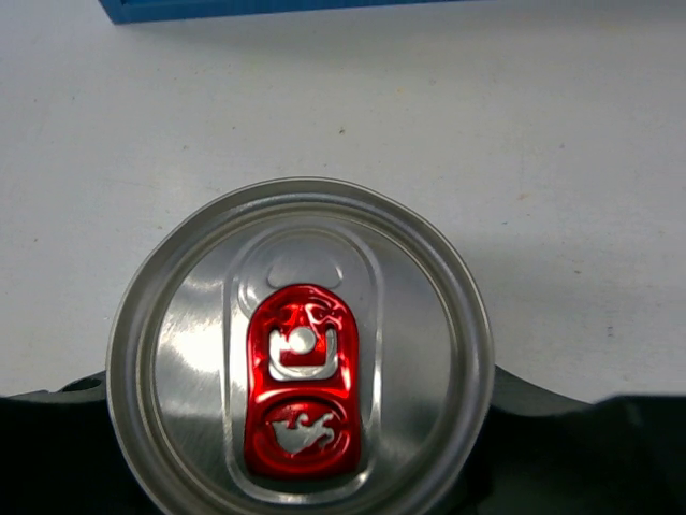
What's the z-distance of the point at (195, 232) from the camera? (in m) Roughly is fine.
0.08
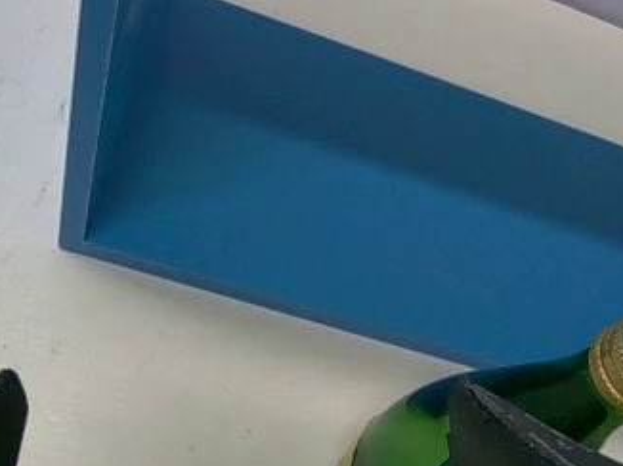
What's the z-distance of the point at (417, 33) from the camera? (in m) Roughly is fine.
0.54
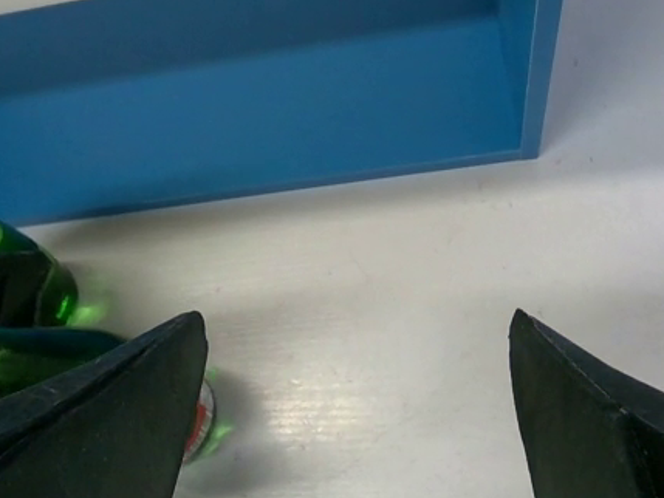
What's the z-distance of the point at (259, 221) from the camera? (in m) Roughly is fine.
0.41
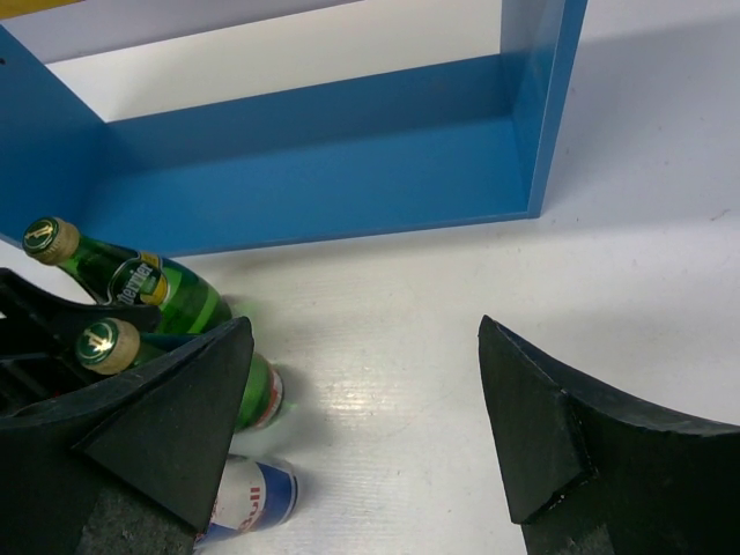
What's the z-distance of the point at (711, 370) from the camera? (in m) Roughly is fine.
0.33
